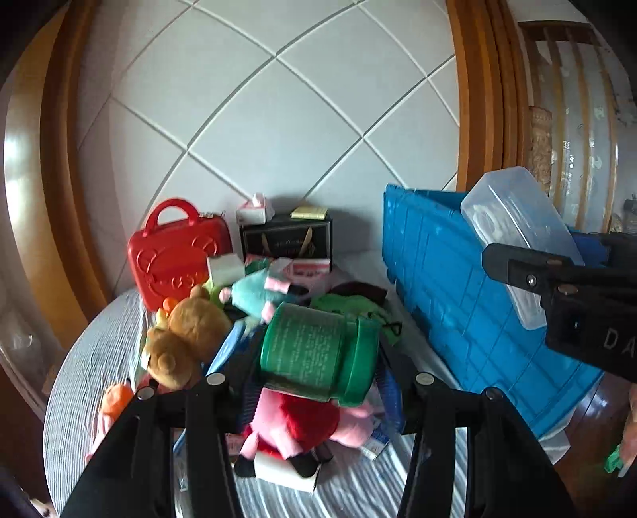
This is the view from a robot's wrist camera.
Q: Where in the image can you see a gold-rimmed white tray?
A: Not in view.
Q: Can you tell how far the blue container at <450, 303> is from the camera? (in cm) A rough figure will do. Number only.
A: 35
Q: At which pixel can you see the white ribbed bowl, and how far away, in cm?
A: White ribbed bowl not visible.
